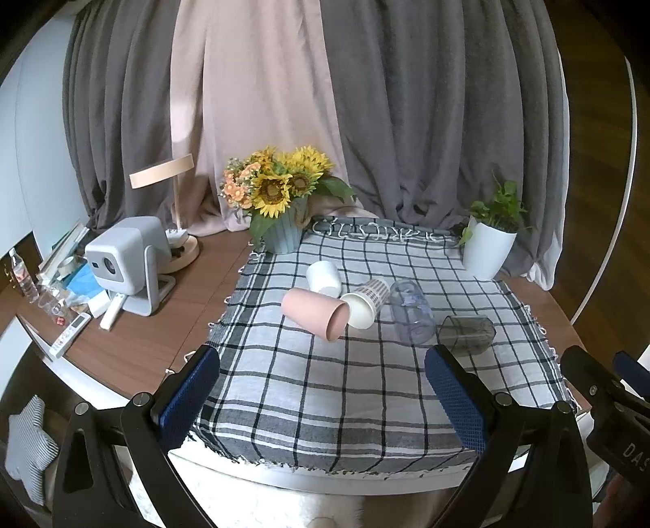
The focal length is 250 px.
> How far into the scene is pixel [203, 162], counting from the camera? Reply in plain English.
The camera's distance to pixel [203, 162] comes out to 0.674 m.
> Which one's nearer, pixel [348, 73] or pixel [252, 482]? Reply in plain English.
Between pixel [348, 73] and pixel [252, 482], the one more in the foreground is pixel [252, 482].
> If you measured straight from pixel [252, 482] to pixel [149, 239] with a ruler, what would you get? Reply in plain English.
The segment joining pixel [252, 482] and pixel [149, 239] has a length of 0.488 m.
